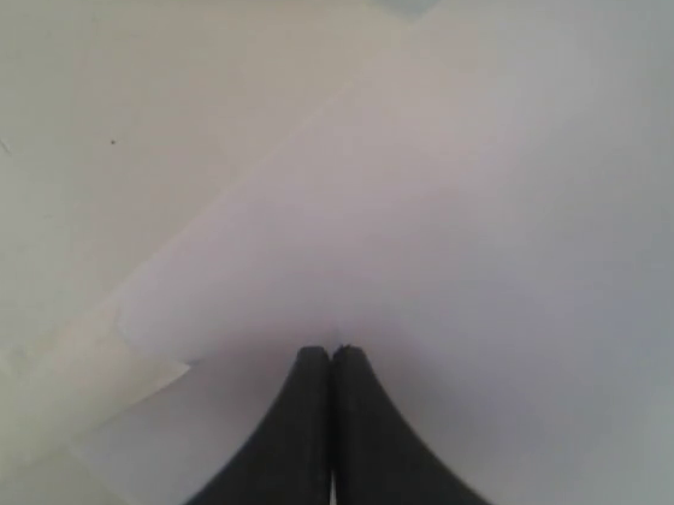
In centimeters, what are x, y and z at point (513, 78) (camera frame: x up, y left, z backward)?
(5.2, -5.3, -17.9)

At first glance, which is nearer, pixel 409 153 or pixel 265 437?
pixel 265 437

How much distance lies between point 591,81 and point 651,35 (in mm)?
38

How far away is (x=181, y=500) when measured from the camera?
0.118 meters

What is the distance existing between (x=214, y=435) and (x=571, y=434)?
0.091 meters

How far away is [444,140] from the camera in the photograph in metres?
0.164

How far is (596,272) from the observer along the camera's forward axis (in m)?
0.172

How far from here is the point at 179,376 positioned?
124mm

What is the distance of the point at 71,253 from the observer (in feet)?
0.400

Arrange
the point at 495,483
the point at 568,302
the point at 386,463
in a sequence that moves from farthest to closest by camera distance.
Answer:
the point at 568,302 → the point at 495,483 → the point at 386,463

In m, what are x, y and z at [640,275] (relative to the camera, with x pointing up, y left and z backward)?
(-0.007, -0.089, -0.177)

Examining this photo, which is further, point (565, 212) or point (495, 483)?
point (565, 212)

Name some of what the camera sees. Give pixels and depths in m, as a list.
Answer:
- paper (480,213): 0.163 m

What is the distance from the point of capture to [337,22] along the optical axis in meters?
0.162

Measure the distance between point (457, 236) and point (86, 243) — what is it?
0.092 meters

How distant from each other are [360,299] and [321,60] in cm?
6.5

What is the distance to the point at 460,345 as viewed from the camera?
150 mm

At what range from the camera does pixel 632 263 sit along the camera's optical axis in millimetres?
177
